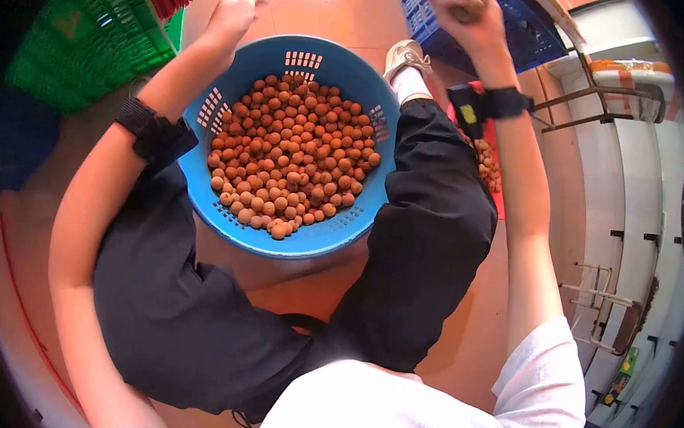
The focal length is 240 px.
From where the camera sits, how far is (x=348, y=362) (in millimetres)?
242

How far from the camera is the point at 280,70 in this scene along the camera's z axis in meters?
0.38

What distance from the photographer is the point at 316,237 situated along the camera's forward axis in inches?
14.87

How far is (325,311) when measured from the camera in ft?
1.49

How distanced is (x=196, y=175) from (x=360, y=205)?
0.28 meters

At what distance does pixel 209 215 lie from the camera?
304mm

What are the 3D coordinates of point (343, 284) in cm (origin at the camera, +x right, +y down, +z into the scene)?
(0.2, 14.3, 46.8)

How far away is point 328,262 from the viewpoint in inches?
18.24

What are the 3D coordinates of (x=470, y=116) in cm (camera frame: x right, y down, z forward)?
(14.9, -11.3, 22.8)

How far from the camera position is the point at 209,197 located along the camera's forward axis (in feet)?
1.08

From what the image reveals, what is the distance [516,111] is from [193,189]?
0.43 meters

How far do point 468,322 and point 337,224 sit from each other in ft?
1.83

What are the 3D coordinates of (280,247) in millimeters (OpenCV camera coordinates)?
(-91, 50, 342)

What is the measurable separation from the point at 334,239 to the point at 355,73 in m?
0.30

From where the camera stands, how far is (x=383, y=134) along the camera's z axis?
0.43m

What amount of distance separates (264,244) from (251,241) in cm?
2.0

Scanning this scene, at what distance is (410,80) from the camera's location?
0.41 m
